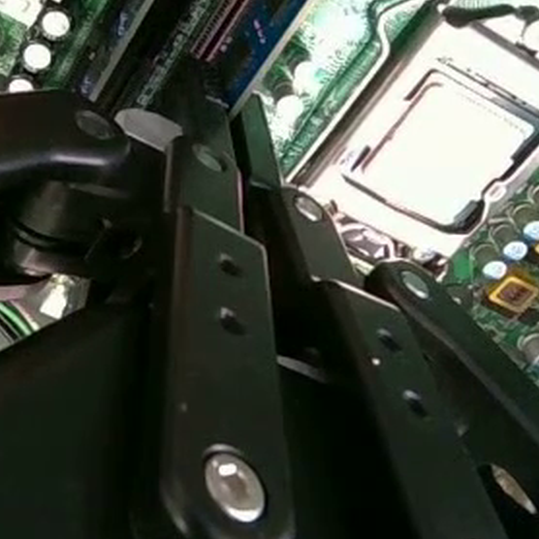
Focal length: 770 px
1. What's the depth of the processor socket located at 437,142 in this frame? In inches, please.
about 7.1 inches
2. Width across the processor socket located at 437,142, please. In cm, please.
about 5.5 centimetres
